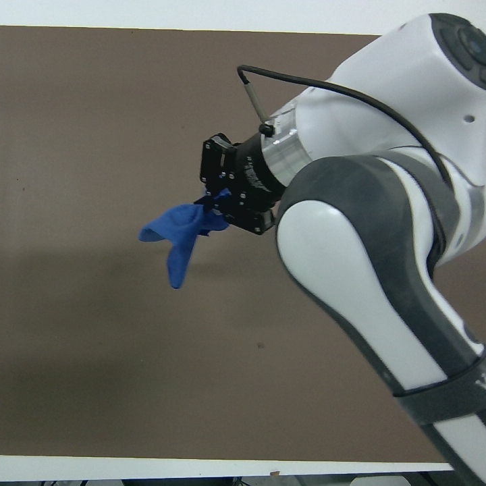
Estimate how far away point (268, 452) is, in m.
0.818
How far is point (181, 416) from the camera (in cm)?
82.4
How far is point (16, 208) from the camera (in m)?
0.853
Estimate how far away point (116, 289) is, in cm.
84.6
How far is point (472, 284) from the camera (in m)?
0.848
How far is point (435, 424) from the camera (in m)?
0.284
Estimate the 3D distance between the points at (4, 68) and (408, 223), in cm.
82.9
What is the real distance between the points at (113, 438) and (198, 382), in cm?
18.1
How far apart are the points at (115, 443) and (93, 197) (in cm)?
44.7
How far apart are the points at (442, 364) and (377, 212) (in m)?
0.094
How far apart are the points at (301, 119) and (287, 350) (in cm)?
54.8
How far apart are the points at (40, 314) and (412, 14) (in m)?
0.911
